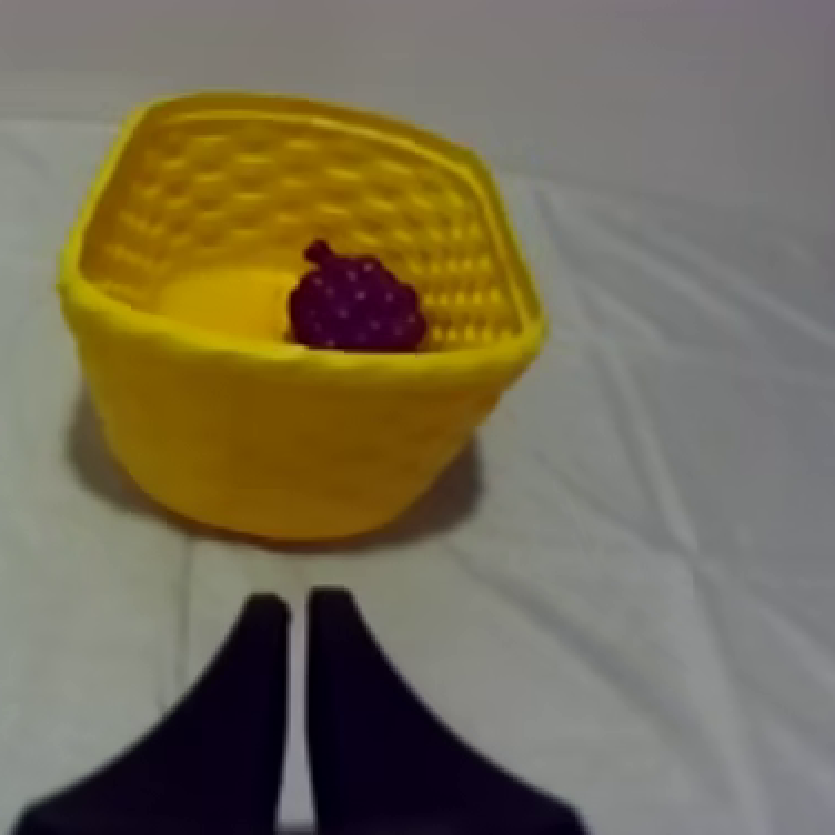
Would a 0.1 meters slot accommodate the yellow basket widthwise? (yes/no)

no

